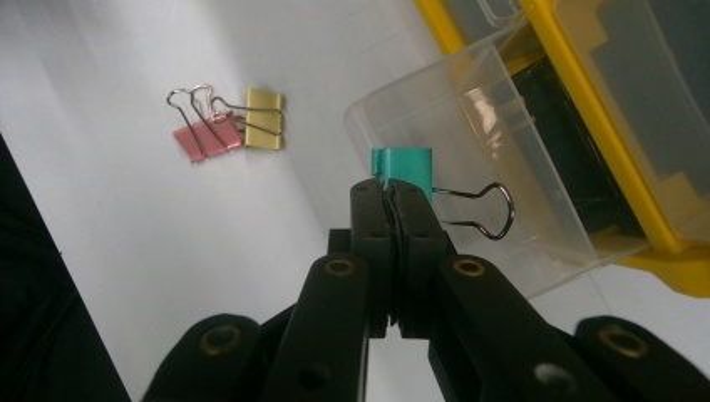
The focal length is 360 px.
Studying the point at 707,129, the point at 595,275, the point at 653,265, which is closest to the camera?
the point at 707,129

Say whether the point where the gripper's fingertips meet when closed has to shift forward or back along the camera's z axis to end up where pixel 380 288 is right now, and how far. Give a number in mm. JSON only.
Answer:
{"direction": "back", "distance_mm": 31}

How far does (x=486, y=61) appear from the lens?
180 millimetres

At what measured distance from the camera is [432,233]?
8.1 centimetres

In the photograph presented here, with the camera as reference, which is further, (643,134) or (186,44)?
(186,44)

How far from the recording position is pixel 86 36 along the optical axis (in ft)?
0.916

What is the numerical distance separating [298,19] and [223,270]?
0.200 metres

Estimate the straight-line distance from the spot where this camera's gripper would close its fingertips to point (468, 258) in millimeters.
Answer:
39

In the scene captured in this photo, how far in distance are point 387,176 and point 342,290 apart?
0.216ft

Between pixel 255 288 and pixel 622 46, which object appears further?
pixel 255 288

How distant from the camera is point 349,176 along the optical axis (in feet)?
0.896

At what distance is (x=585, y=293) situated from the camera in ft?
0.867

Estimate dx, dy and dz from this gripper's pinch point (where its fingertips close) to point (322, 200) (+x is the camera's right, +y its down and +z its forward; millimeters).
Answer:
(-32, -10, 161)

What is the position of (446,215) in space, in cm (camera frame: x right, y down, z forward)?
(6.9, 1.0, 27.0)

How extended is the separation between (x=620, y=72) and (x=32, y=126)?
37.8cm

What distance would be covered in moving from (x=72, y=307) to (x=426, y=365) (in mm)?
345

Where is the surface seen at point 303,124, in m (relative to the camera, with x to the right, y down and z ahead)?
(-0.037, -0.059, 0.275)

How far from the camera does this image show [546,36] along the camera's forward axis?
156 millimetres

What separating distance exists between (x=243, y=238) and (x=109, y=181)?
0.371 ft

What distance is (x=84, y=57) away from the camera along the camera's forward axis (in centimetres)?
27.9

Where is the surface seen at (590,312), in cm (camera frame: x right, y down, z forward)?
(17.3, 8.1, 26.4)

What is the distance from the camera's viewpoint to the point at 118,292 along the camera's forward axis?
27.5cm

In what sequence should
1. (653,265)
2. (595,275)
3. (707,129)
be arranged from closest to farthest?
(707,129) < (653,265) < (595,275)

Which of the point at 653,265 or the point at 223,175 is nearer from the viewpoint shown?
the point at 653,265

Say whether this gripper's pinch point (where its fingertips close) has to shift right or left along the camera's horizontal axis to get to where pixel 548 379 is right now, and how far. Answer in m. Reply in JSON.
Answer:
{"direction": "right", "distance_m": 0.017}

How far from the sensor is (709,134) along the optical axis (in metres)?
0.128

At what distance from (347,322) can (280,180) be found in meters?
0.225
